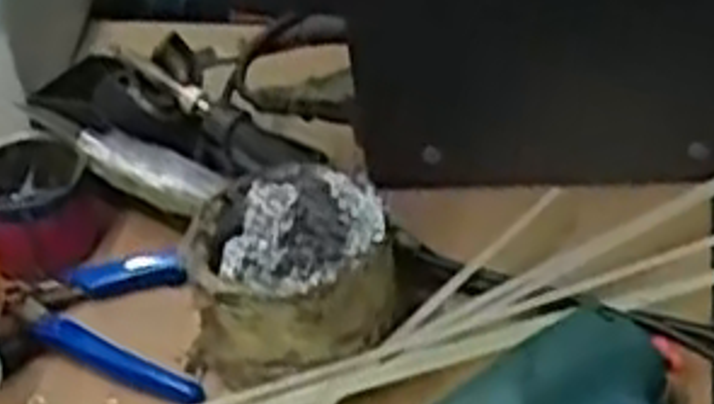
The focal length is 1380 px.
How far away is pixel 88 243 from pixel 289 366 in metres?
0.140

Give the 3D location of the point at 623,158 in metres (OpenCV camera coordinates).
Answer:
(0.118, -0.019, 0.606)

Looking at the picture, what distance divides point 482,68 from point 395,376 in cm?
14.6

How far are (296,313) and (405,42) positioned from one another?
135mm

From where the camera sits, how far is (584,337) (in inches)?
19.47

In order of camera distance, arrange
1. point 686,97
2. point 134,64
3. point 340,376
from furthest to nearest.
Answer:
point 134,64 > point 686,97 > point 340,376

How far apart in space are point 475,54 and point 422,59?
2.3 centimetres

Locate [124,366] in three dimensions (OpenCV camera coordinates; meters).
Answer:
(-0.095, 0.067, 0.567)

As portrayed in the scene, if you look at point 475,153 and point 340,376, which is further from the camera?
point 475,153

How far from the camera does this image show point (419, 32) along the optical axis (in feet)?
1.907

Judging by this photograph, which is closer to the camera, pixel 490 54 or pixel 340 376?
pixel 340 376

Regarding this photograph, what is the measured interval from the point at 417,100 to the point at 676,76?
0.112 metres

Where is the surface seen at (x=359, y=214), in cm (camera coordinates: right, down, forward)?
(0.1, 0.5, 55.2)

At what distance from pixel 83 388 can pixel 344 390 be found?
11.7 centimetres

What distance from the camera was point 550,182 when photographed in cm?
62.6

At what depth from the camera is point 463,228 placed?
72.5cm

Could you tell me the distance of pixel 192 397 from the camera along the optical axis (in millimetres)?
549

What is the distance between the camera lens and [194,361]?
572 mm

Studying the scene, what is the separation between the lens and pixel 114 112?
0.633 metres

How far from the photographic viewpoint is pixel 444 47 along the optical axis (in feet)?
1.920

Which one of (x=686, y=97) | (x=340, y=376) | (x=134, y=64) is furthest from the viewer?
(x=134, y=64)

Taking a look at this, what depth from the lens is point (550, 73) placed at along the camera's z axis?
58.7cm
